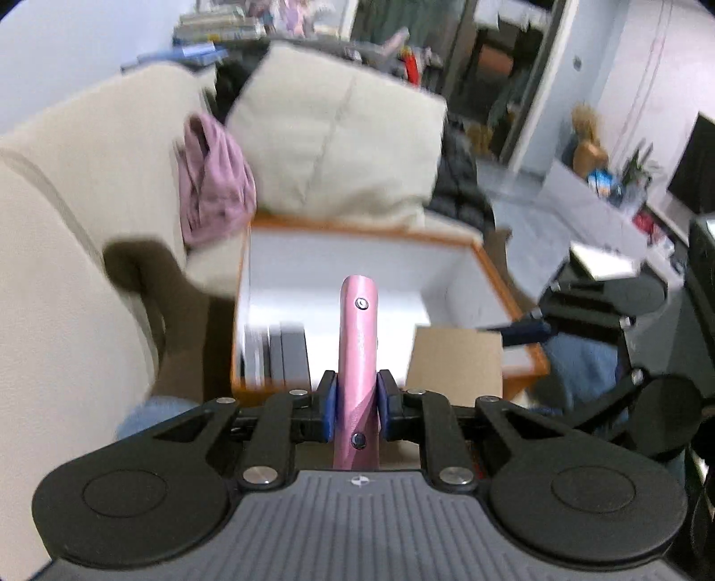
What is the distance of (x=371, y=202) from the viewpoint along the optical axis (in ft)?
1.790

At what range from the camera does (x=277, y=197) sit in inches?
19.87

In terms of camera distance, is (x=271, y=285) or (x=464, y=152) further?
(x=464, y=152)

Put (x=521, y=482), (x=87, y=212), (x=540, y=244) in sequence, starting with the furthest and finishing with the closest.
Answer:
(x=540, y=244) > (x=87, y=212) > (x=521, y=482)

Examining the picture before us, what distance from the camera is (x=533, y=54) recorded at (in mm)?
1766

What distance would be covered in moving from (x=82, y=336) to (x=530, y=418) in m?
0.335

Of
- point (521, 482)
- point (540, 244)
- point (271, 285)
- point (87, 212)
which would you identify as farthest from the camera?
point (540, 244)

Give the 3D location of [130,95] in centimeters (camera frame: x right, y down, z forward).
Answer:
(-36.7, -33.2, 35.6)

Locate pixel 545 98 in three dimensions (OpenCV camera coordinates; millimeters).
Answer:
(1423, -1588, 1914)

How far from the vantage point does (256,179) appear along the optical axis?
0.495 metres

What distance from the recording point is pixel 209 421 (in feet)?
0.262

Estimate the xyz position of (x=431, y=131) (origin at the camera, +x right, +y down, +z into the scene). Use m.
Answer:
(0.146, -0.360, 0.619)

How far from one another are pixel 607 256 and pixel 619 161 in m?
1.569

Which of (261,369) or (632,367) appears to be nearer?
(632,367)

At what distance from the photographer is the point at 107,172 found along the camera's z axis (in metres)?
0.298

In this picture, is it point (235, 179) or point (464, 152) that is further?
point (464, 152)

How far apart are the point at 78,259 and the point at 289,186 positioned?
346mm

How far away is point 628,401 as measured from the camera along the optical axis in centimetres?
13.0

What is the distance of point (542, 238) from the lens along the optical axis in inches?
68.31

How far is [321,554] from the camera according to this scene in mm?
42

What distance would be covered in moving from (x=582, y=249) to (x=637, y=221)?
1445mm

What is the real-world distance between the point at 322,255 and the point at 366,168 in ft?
0.793

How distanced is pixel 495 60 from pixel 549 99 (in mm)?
671
